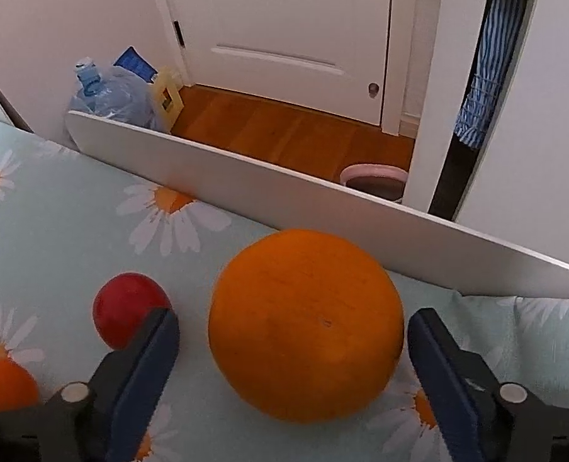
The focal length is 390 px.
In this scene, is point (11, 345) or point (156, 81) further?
point (156, 81)

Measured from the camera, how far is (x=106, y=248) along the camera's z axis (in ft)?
0.56

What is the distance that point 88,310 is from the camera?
0.509 feet

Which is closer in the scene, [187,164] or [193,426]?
[193,426]

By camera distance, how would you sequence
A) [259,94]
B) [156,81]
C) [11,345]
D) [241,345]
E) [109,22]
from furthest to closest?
[259,94] > [156,81] > [109,22] > [11,345] > [241,345]

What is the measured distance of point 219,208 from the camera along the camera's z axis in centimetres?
17.2

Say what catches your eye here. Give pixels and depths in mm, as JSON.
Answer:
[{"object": "white board", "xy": [289, 188], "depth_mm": 138}, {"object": "large orange", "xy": [304, 323], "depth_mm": 97}, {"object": "red fruit", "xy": [124, 306], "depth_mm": 128}]

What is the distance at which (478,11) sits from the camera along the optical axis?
0.12 metres

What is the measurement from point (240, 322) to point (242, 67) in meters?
1.31

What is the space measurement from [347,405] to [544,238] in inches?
6.78

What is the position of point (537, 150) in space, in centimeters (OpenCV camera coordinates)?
(12.1, -3.7, 15.3)

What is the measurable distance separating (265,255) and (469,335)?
0.275 feet

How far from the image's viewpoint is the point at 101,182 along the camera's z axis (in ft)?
0.63

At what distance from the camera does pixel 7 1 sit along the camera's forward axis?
0.66 m

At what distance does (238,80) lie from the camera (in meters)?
1.33

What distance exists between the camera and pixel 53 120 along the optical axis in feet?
3.21

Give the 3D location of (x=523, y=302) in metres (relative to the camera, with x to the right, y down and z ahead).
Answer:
(0.085, 0.027, 0.118)

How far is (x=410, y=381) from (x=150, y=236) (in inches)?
4.99
